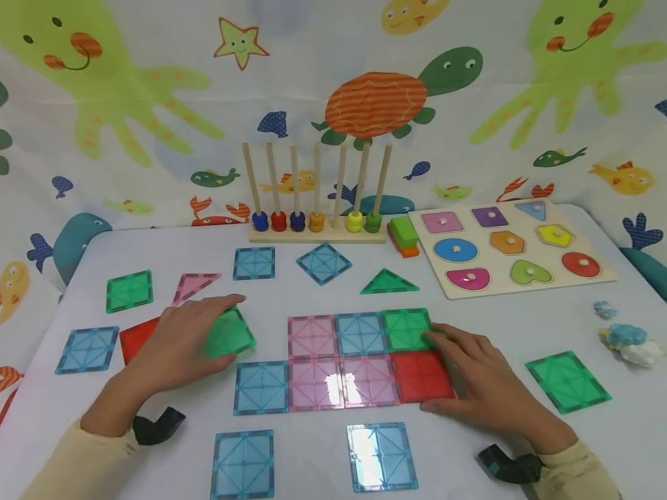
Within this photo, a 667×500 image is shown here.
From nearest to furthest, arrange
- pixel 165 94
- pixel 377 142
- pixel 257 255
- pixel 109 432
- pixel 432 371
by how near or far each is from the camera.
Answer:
pixel 109 432 < pixel 165 94 < pixel 432 371 < pixel 377 142 < pixel 257 255

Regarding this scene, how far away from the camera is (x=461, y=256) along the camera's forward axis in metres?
0.612

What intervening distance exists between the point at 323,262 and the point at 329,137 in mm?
238

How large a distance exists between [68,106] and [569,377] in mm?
804

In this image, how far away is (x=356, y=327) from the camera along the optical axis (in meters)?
0.518

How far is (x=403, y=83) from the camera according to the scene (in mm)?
457

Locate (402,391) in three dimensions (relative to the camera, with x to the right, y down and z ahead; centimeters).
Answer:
(9.4, 21.6, 45.6)

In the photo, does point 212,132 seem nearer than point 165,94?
No

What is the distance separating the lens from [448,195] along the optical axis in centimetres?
65.7

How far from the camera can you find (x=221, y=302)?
42.2 centimetres

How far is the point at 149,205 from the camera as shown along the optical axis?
1.923 ft

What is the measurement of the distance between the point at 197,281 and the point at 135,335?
134 millimetres

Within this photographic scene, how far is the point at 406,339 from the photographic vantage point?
508 mm

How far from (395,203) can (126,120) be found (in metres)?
0.483

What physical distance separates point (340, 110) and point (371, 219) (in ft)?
0.724

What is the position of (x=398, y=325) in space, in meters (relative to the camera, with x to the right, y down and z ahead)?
(0.102, 0.132, 0.521)

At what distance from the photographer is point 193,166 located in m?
0.527

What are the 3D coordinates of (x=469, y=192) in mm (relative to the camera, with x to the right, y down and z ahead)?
(263, -124, 660)

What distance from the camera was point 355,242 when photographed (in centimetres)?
63.5

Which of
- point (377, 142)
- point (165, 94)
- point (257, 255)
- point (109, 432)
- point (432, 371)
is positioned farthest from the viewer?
point (257, 255)

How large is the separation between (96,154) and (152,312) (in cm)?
29.3

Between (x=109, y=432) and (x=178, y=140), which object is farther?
(x=178, y=140)

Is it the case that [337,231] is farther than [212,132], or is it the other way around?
[337,231]
